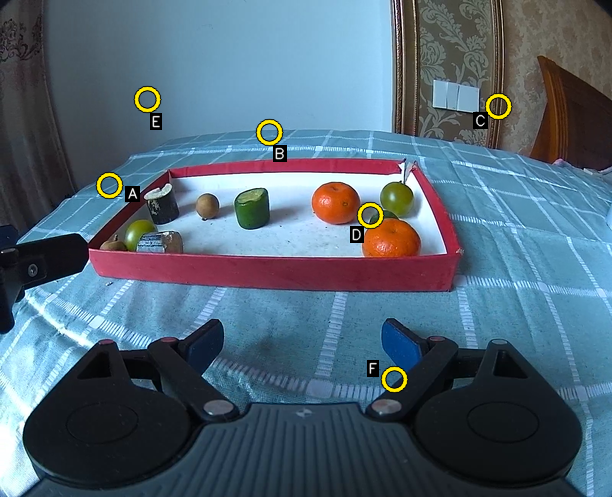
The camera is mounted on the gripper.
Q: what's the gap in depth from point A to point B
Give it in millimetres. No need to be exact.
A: 183 mm
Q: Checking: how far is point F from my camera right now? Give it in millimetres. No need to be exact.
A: 142 mm
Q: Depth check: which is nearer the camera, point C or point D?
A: point D
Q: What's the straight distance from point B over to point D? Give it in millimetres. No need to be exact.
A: 454 mm
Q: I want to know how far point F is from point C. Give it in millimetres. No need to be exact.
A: 993 mm
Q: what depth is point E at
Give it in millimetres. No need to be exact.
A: 752 mm
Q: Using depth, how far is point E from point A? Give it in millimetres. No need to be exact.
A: 517 mm
